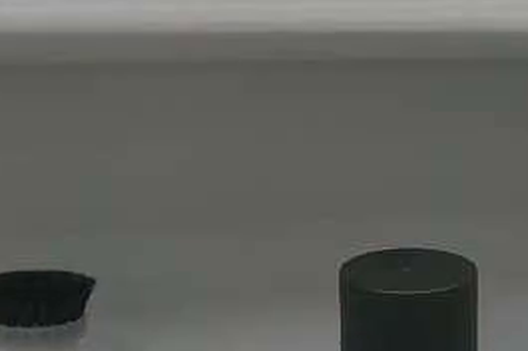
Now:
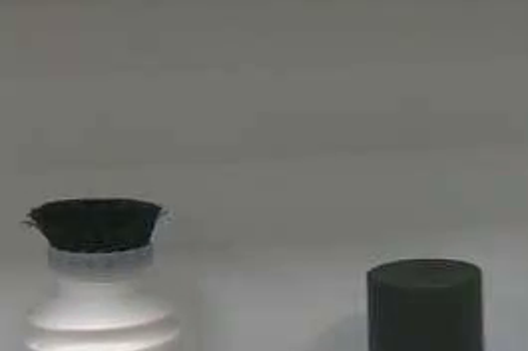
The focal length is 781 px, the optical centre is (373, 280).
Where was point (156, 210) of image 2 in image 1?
[89, 283]
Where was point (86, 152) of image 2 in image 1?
[23, 220]
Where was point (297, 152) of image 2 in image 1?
[231, 220]
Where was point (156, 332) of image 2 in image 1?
out of view
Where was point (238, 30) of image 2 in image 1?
[173, 105]
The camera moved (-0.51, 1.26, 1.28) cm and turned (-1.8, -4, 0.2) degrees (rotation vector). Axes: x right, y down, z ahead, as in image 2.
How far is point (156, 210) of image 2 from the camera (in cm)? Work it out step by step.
Match in image 1: (89, 283)
Lens distortion: small
With the camera's turn undone = (89, 283) rotated by (1.8, 4, -0.2) degrees = (149, 260)
Parallax in y = 260 - 210 = 50 px
Pixels from centre = 260 - 280 = -20 px
Depth = (focal length · move down - pixels from centre · move ahead) / parallax = (781 · 1.26 - (-20) · 1.28) / 50 = (984.06 - (-25.6)) / 50 = 1009.66 / 50 = 20.2 cm
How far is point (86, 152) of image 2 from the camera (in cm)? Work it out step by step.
Match in image 1: (23, 220)
Lens distortion: small
With the camera's turn undone = (23, 220) rotated by (1.8, 4, -0.2) degrees = (85, 198)
Parallax in y = 198 - 152 = 46 px
Pixels from centre = 198 - 280 = -82 px
Depth = (focal length · move down - pixels from centre · move ahead) / parallax = (781 · 1.26 - (-82) · 1.28) / 46 = (984.06 - (-104.96)) / 46 = 1089.02 / 46 = 23.7 cm
